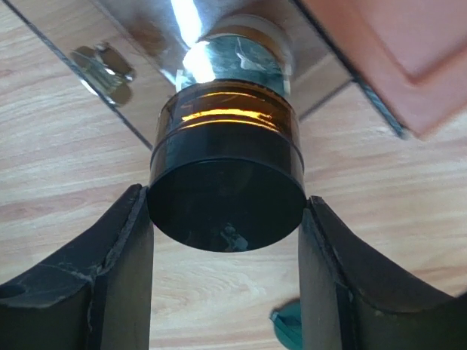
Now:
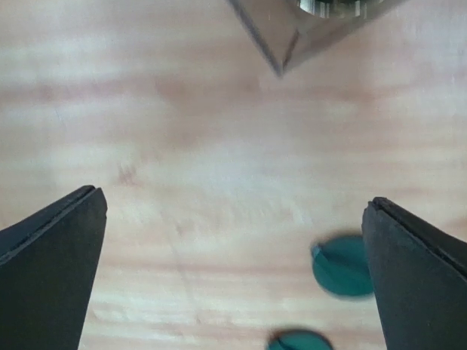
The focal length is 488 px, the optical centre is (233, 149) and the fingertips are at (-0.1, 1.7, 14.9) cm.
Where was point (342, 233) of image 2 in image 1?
[292, 298]
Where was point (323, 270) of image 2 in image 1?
[282, 332]
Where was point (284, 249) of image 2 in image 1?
[246, 317]
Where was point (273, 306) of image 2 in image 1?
out of view
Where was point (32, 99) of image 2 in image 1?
[7, 214]
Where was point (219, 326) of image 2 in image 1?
out of view
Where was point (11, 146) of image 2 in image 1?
out of view
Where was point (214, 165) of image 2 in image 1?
[173, 253]
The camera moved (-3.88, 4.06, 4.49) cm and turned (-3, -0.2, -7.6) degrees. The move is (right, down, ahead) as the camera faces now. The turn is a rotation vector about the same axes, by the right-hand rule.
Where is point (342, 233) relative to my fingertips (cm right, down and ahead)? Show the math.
Match in image 1: (292, 298)
Lens distortion: small
With the camera's turn undone = (292, 298) rotated by (3, 0.2, 7.6) degrees = (275, 277)
Parallax in x = 275 − 342 = -67 px
Pixels from centre = 275 − 233 = 42 px
Depth = (focal length × move right − pixels from centre × move ahead) / parallax = (488 × (-3.88) − 42 × 4.49) / (-67) = (-1893.44 − 188.58) / (-67) = -2082.02 / (-67) = 31.1 cm
Right of the camera = (x − centre x) × depth / focal length = (342 − 233) × 31.1 / 488 = 6.9 cm
Down from the camera = (y − centre y) × depth / focal length = (233 − 149) × 31.1 / 488 = 5.4 cm
From the fingertips = (right, down, depth) − fingertips = (6.9, 5.4, 31.1) − (-0.1, 1.7, 14.9) = (7.0, 3.7, 16.2) cm
Between the fingers? no
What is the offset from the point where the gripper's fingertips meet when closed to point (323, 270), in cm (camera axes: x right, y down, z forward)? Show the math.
Match in image 1: (282, 332)
Lens distortion: small
With the camera's turn undone = (282, 332) rotated by (3, 0.2, 7.6) degrees = (260, 308)
Parallax in x = 260 − 323 = -63 px
Pixels from centre = 260 − 233 = 27 px
Depth = (focal length × move right − pixels from centre × move ahead) / parallax = (488 × (-3.88) − 27 × 4.49) / (-63) = (-1893.44 − 121.23) / (-63) = -2014.67 / (-63) = 32.0 cm
Right of the camera = (x − centre x) × depth / focal length = (323 − 233) × 32.0 / 488 = 5.9 cm
Down from the camera = (y − centre y) × depth / focal length = (270 − 149) × 32.0 / 488 = 7.9 cm
From the fingertips = (right, down, depth) − fingertips = (5.9, 7.9, 32.0) − (-0.1, 1.7, 14.9) = (6.0, 6.2, 17.1) cm
Between the fingers? no
